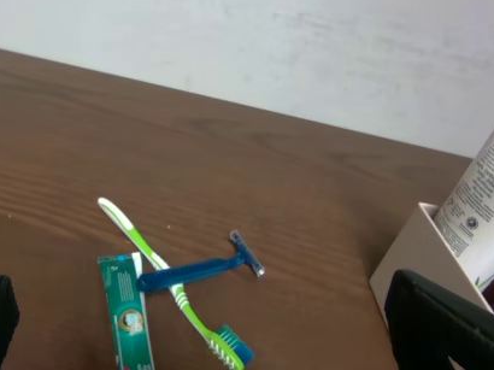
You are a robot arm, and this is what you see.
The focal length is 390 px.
### What forward distance along the tool axis separates the fingertips from the green toothpaste box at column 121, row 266 in meters? No need to be exact.
About 0.16 meters

### Which way should you move, and how far in each direction, so you point directly at the green toothbrush in meters? No need to be exact.
Right: 0.02 meters, then down: 0.15 meters

### so is the blue razor left of the tool tip or what
Yes

### Horizontal alignment with the green toothpaste box requires moving which way, left or right?
Left

### How much more forward travel do the fingers need to be level with the green toothbrush in meters? No need to be exact.
About 0.11 meters

